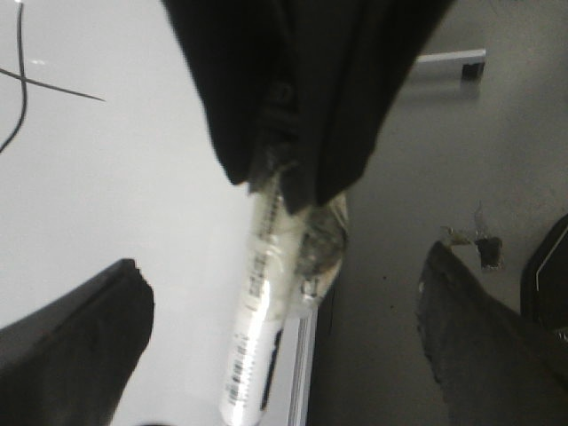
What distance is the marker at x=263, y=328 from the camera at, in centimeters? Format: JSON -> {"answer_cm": 12.2}
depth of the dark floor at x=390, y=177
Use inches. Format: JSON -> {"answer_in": 43.7}
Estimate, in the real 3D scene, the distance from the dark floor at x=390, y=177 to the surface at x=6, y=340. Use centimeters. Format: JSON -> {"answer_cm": 108.8}
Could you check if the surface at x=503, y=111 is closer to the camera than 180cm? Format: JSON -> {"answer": true}
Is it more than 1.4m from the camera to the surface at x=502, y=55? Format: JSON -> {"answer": false}
